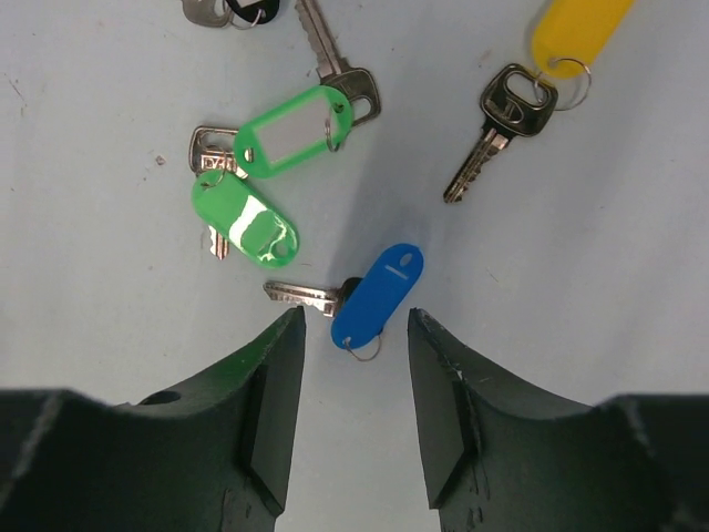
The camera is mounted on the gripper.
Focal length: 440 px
> If every pixel's y is replaced by the image height minus y, which side of the yellow-tagged key at (574, 30) does the green key at (239, 215) land on, left or right?
left
> If the image were cropped to keep only x < width / 2, would the yellow-tagged key at (574, 30) be cut out?
yes
> In the camera image, which way does the gripper travel when it goes straight from the blue key at (390, 279) over to the green key at (239, 215): left or right?
left
> In a top-to-bottom list of what's in the photo, would the green key at (239, 215) be placed ahead of the yellow-tagged key at (574, 30)?
no
